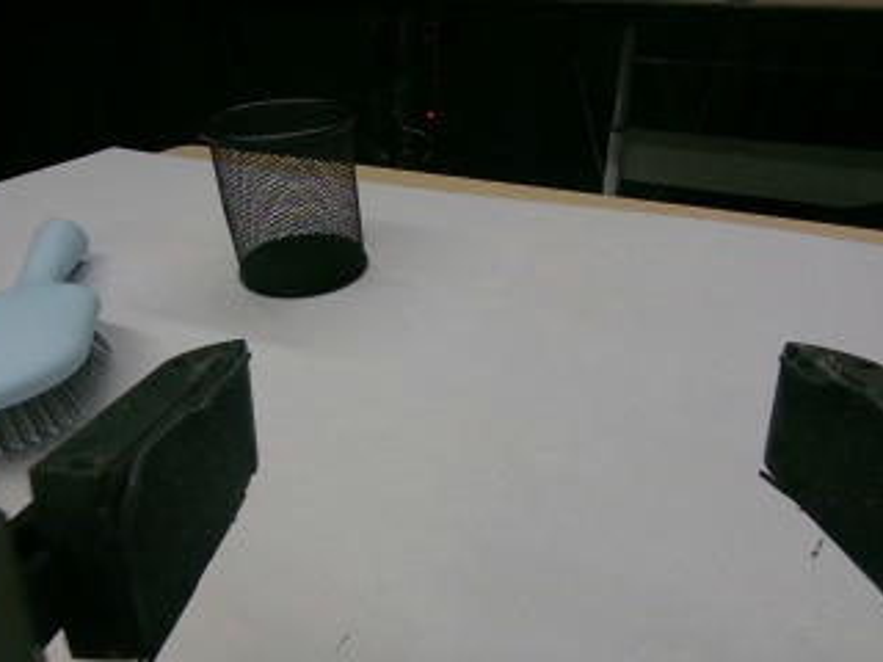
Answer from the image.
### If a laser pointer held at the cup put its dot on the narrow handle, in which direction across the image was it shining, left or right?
left

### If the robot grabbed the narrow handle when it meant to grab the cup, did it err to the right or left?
left

